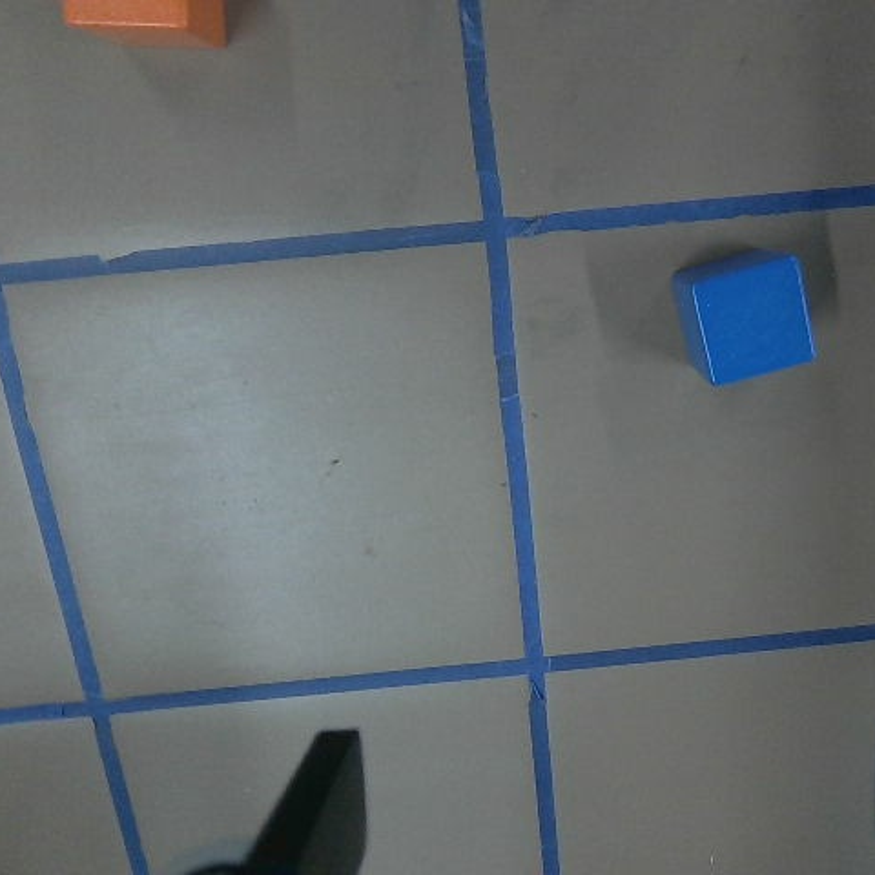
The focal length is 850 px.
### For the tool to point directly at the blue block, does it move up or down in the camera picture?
Up

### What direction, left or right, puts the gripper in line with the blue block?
Right

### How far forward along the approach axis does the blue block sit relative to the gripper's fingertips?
22.9 centimetres

